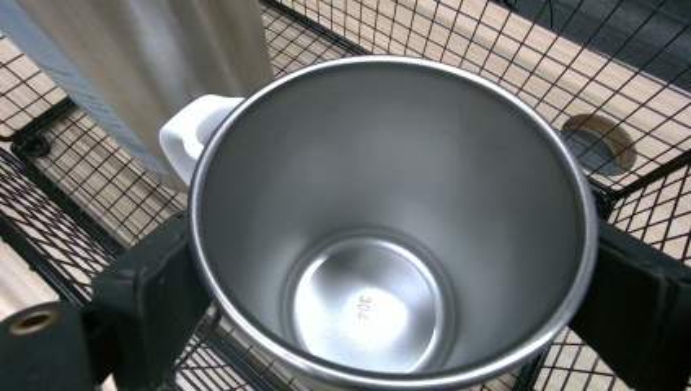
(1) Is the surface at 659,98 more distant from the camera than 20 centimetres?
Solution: yes
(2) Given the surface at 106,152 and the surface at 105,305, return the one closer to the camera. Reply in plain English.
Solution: The surface at 105,305 is the nearer one.
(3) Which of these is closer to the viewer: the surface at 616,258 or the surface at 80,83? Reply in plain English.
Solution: I'd say the surface at 616,258.
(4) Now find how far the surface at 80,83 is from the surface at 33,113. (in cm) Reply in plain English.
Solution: 17.0 centimetres
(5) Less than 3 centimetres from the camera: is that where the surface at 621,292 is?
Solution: no
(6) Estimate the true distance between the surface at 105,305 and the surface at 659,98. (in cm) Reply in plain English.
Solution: Around 34.7 centimetres, point to point.
